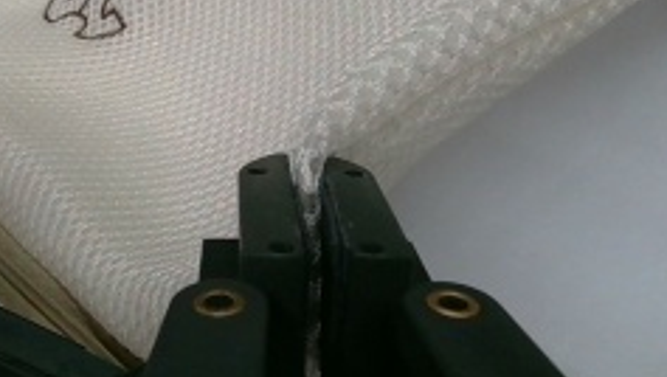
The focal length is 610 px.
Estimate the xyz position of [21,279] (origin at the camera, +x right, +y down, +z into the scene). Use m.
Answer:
(-0.079, 0.023, 0.145)

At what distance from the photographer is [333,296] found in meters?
0.081

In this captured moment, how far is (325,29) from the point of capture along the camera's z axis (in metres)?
0.182

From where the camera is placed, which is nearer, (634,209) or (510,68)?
(510,68)

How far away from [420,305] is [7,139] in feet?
0.518

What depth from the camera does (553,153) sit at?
17.7 centimetres

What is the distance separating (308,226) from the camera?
0.096m

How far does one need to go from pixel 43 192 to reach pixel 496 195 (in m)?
0.125

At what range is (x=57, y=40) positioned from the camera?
0.212 m

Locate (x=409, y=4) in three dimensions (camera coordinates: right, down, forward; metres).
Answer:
(0.020, -0.051, 0.175)

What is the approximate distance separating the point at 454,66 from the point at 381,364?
0.068 meters

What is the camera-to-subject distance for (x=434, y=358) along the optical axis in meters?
0.063

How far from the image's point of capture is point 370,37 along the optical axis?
0.177 metres

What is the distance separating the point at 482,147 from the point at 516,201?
0.062 feet

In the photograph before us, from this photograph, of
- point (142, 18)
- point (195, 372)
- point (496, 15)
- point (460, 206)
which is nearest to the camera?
point (195, 372)

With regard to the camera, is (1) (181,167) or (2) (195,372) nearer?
(2) (195,372)

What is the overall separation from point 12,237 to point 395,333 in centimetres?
12.5

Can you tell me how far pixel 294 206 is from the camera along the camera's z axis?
9.1 centimetres

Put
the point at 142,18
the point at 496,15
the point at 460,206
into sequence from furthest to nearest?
the point at 142,18 > the point at 460,206 > the point at 496,15

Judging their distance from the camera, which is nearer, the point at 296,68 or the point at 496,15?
the point at 496,15

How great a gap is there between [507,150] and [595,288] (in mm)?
43

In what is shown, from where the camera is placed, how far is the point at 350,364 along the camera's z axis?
0.079m

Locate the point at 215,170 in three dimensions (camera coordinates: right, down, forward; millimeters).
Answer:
(-33, -5, 168)
